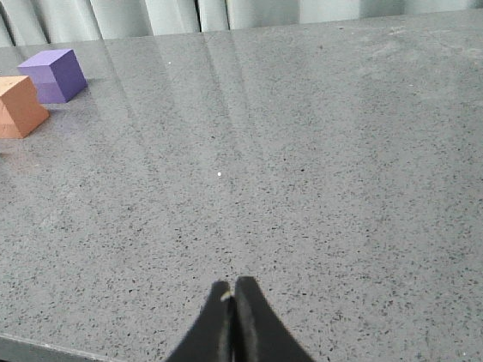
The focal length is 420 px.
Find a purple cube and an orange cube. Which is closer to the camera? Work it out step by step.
Purple cube: pixel (55, 72), depth ≈ 61.4 cm
Orange cube: pixel (5, 105), depth ≈ 53.9 cm
Comparison: 53.9 < 61.4
Closer to the camera: orange cube
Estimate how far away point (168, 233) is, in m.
0.368
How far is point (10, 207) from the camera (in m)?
0.445
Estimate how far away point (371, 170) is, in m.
0.385
